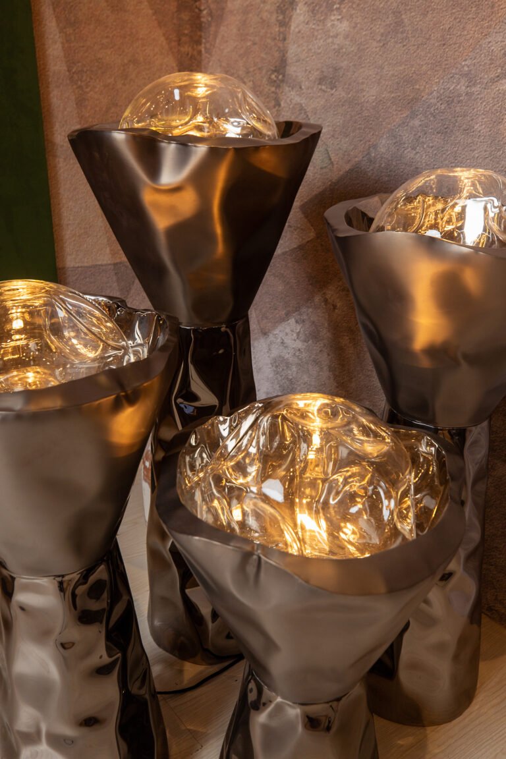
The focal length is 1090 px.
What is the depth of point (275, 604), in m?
0.947
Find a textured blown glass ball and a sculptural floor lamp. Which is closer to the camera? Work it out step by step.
Textured blown glass ball: pixel (311, 476), depth ~ 105.3 cm
Sculptural floor lamp: pixel (210, 293), depth ~ 129.3 cm
Depths: 105.3 < 129.3
Closer: textured blown glass ball
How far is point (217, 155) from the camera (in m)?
1.173
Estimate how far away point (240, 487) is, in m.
1.052
